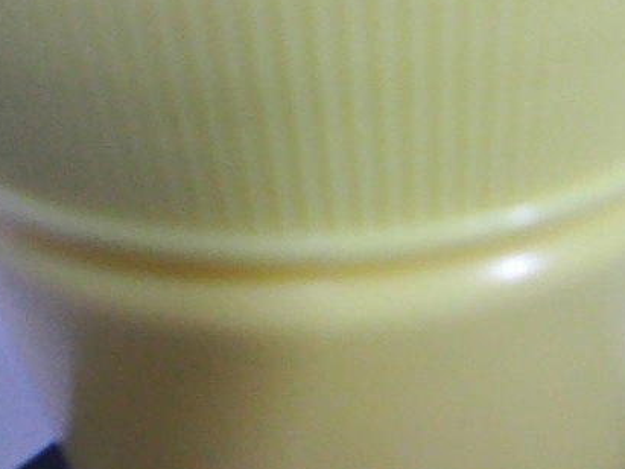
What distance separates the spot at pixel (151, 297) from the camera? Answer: ~0.04 meters
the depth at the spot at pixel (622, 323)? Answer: ~0.05 meters
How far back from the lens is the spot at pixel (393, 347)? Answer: ~0.04 meters
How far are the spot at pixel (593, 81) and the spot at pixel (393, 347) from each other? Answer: ~0.02 meters
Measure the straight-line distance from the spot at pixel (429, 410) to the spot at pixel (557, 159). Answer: ~0.02 meters
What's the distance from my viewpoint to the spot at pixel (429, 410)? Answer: ~0.04 meters
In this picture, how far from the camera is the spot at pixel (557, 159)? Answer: ~0.05 meters
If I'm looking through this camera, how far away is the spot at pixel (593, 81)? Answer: ~0.04 meters
